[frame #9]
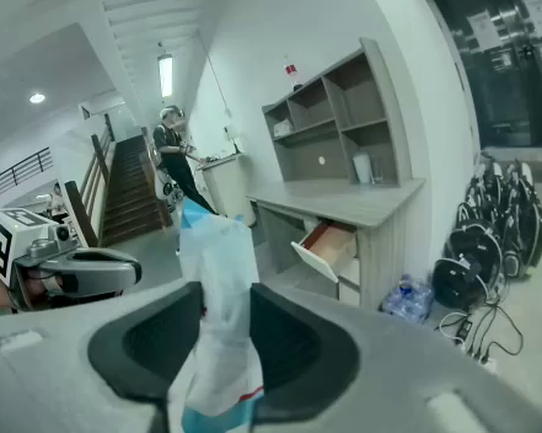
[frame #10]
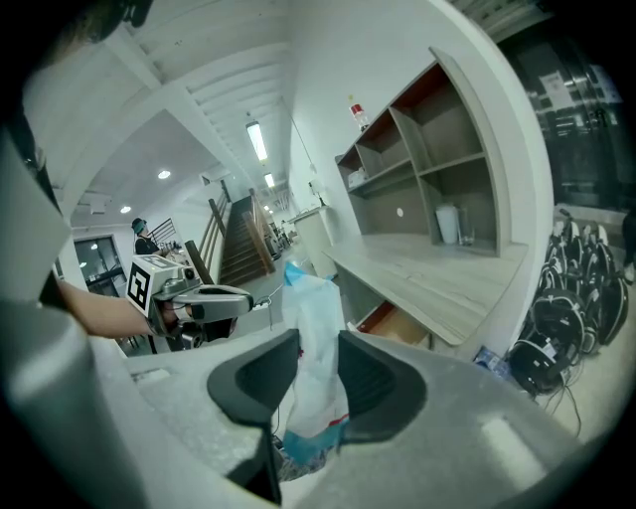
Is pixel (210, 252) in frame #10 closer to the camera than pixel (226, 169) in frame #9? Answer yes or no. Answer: No.
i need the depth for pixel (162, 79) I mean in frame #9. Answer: 2.0 m.
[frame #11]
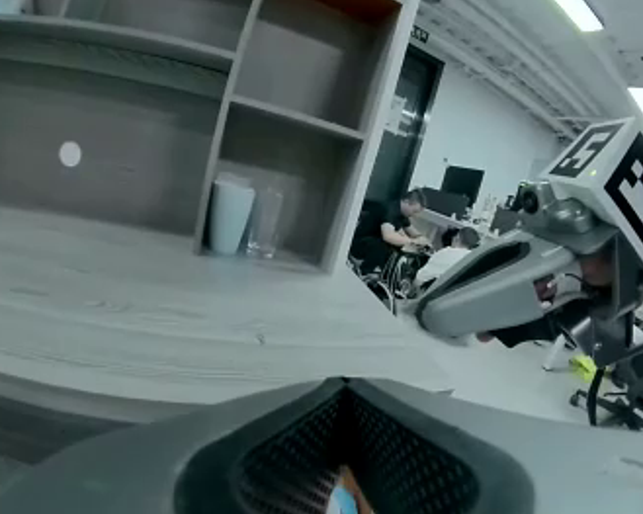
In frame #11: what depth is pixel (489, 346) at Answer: 2.0 m.
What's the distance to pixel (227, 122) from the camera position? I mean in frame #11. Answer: 0.6 m.
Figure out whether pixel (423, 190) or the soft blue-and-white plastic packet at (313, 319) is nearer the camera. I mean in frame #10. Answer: The soft blue-and-white plastic packet at (313, 319).
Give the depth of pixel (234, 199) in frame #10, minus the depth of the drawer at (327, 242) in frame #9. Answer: 3.6 m.
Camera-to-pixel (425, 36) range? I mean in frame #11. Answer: 2.4 m.
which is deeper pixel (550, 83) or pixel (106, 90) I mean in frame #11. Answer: Pixel (550, 83).
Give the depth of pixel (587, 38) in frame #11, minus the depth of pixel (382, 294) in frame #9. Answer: 0.8 m.
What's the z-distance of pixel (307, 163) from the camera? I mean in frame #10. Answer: 2.1 m.
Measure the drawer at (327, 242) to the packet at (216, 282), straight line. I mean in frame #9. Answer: 0.7 m.
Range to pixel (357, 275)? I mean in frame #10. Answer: 0.5 m.
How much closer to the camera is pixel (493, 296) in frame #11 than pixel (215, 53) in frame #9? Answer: 1.5 m.
